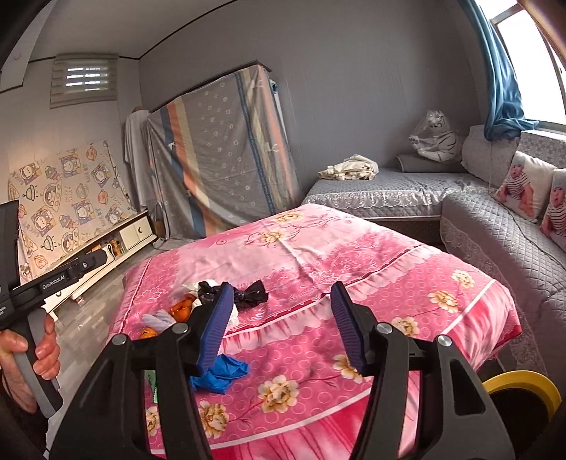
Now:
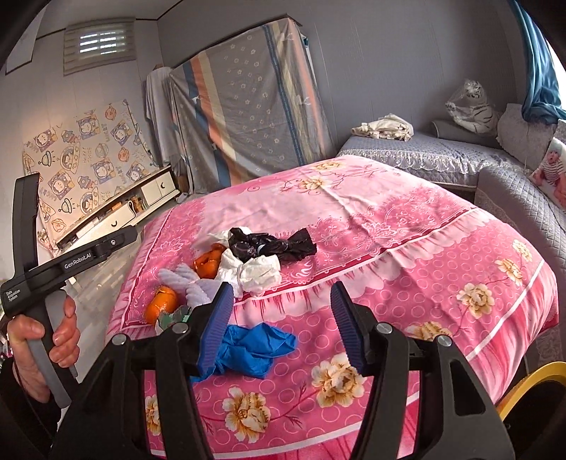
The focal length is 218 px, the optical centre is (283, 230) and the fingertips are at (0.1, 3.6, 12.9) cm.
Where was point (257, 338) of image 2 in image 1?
[218, 365]
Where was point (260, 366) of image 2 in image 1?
[222, 385]
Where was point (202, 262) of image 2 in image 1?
[177, 308]
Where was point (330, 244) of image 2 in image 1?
[281, 292]
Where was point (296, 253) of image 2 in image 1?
[250, 301]
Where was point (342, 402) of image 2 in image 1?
[280, 409]
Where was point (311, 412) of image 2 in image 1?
[257, 416]
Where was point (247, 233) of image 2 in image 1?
[212, 285]
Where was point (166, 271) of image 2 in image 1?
[148, 316]
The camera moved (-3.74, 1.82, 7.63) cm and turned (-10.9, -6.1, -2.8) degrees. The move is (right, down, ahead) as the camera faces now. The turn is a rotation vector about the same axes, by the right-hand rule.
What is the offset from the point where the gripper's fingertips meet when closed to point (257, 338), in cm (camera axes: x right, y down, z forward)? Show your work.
Same point in image 1: (218, 365)
Lens distortion: too large to triangulate
Estimated depth ≈ 18.0 cm
Right of the camera ≈ -2.3 cm
Down from the camera ≈ 9.9 cm
Offset = (right, down, depth) − fingertips = (-2.3, 9.9, 18.0) − (0.1, 3.6, 12.9) = (-2.4, 6.3, 5.1) cm
Between the fingers? no
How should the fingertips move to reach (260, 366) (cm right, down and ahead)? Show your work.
Same point in image 1: (222, 385)
Lens distortion: too large to triangulate
Estimated depth ≈ 16.2 cm
Right of the camera ≈ -1.9 cm
Down from the camera ≈ 11.9 cm
Offset = (right, down, depth) − fingertips = (-1.9, 11.9, 16.2) − (0.1, 3.6, 12.9) = (-2.0, 8.3, 3.3) cm
Between the fingers? no
